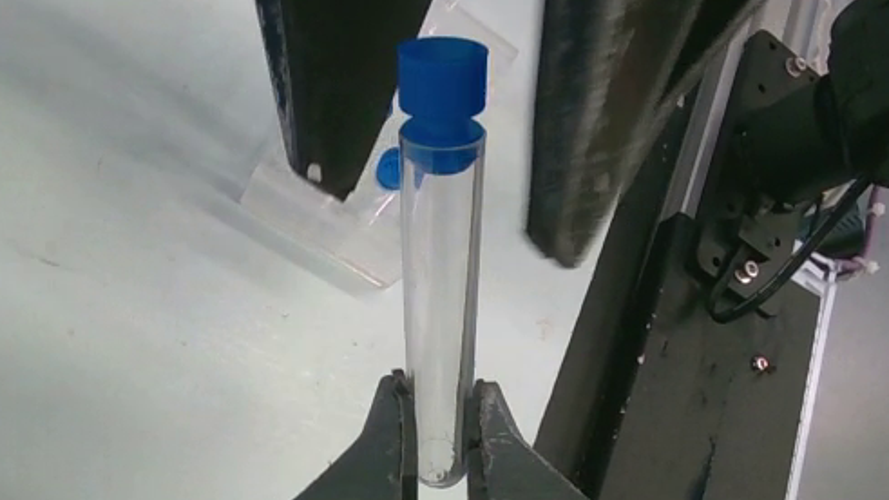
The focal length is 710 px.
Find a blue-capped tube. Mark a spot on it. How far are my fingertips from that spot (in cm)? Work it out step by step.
Where the fingertips would meet: pixel (448, 399), depth: about 14.9 cm
Blue-capped tube: pixel (440, 69), depth: about 9.6 cm
Ahead = object depth - fingertip depth = 9.6 - 14.9 = -5.3 cm
Right of the fingertips: about 0.0 cm
Down from the fingertips: about -5.1 cm
Distance = sqrt(ahead^2 + right^2 + down^2) = sqrt((-5.3)^2 + 0.0^2 + (-5.1)^2) = 7.4 cm
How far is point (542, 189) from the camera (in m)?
0.10
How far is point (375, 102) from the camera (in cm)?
13.0
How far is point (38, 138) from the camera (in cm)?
27.8
